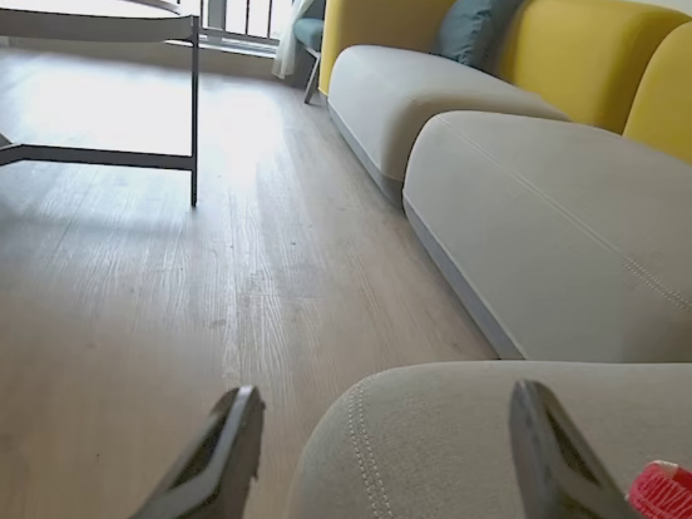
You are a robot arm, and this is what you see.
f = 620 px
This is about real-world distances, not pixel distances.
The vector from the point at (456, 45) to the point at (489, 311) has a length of 1.53m.
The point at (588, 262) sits 0.79m from the camera.
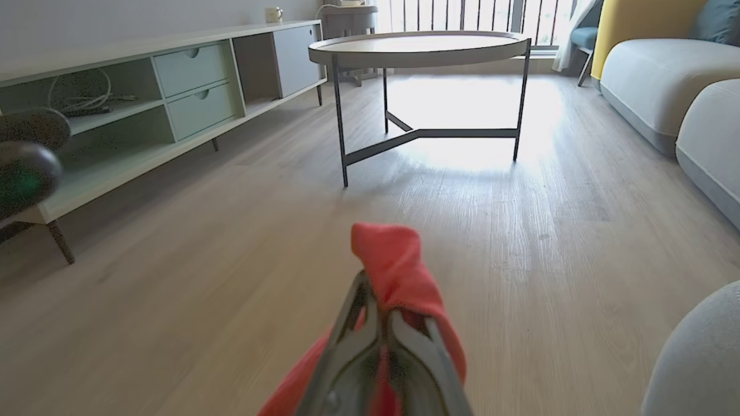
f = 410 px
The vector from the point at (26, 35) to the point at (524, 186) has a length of 1.70m.
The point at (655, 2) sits 2.07m from the camera.
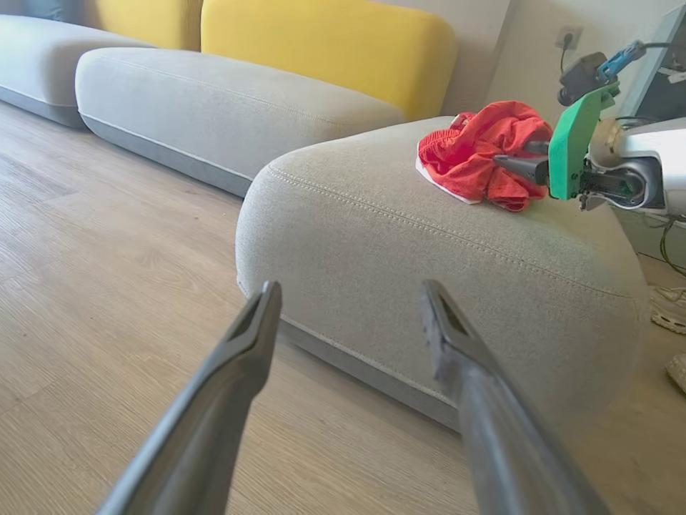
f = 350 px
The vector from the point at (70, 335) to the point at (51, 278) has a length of 0.18m.
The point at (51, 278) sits 0.71m from the camera.
